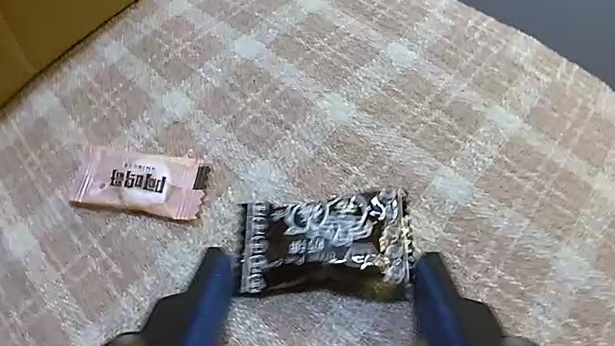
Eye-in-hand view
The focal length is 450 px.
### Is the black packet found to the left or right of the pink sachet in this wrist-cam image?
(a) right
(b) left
a

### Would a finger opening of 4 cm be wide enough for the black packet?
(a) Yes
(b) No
a

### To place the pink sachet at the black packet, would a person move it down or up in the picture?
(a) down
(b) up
a

